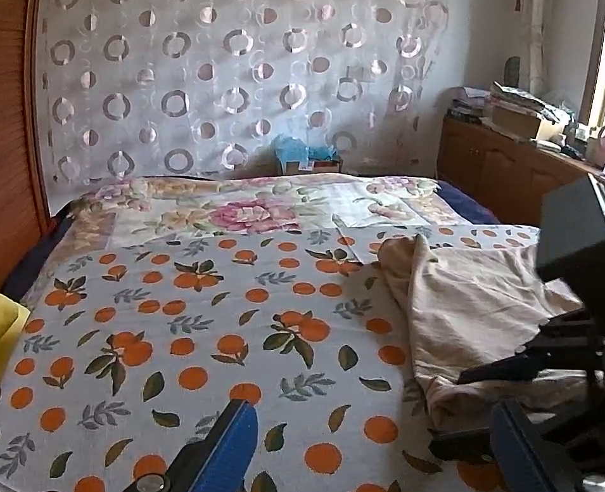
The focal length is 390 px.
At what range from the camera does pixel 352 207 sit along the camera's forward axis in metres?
1.26

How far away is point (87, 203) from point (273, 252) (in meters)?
1.05

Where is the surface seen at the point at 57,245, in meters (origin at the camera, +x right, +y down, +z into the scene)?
(-0.689, -0.032, 0.943)

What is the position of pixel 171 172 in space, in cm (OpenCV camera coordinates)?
(-71.7, -41.3, 203.2)

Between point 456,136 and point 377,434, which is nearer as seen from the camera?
point 377,434

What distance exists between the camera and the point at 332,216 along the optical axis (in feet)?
3.91

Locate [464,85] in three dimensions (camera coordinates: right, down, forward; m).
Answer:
(0.950, -1.040, 2.168)

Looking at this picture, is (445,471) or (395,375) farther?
(395,375)

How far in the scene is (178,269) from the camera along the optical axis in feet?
1.20

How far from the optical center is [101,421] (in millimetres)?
202

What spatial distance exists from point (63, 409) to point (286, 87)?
79.51 inches

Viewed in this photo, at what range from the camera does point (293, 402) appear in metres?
0.23

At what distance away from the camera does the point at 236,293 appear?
12.97 inches

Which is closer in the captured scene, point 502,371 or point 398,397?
point 502,371

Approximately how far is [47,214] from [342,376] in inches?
48.32

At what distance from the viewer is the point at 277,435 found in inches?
7.96

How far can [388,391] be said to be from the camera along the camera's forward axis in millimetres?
234

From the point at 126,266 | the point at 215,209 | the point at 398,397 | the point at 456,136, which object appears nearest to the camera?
the point at 398,397

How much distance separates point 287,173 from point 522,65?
59.88 inches

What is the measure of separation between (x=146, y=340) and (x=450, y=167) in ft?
7.41

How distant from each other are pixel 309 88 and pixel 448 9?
0.97m

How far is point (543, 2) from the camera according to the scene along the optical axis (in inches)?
64.59

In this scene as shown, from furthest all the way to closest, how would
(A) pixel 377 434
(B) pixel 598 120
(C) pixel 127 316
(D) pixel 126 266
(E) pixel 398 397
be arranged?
(B) pixel 598 120 → (D) pixel 126 266 → (C) pixel 127 316 → (E) pixel 398 397 → (A) pixel 377 434
